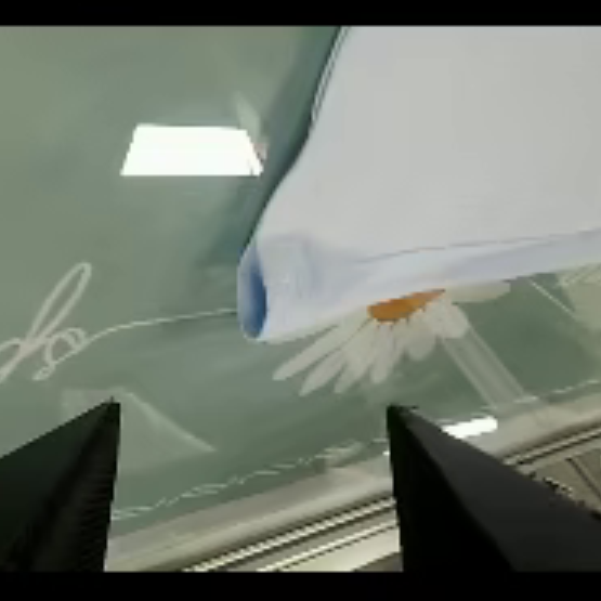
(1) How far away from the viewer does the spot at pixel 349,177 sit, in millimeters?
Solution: Looks like 226 mm.
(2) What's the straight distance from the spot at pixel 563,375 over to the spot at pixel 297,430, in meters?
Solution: Best guess: 0.199 m.
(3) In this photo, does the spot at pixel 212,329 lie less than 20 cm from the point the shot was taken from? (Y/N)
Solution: N.
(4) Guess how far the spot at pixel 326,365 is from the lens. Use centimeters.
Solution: Its depth is about 30.1 cm.
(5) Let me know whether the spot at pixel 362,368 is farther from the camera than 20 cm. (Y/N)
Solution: Y.
